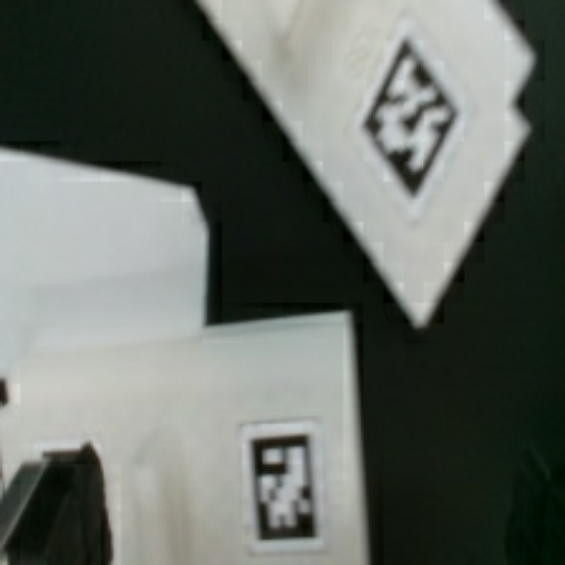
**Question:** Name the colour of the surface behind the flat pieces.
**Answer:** Very dark, nearly black

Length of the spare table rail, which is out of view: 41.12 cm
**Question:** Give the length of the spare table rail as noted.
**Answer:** 41.12 cm

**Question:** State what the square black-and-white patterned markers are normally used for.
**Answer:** Visual tracking or identification by cameras

**Question:** Give the depth of pixel 11,392 relative to the camera. No need to be exact.
**Answer:** about 15 centimetres

**Question:** Distance from pixel 278,261 to the tilted flat panel near 379,127? No need to be exact.
**Answer:** about 4 centimetres

**Question:** Tell me the distance between the camera and the tilted flat panel near 379,127. No need to be exact.
**Answer:** about 13 centimetres

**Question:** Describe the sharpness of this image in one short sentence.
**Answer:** The image is somewhat blurry and low in detail.

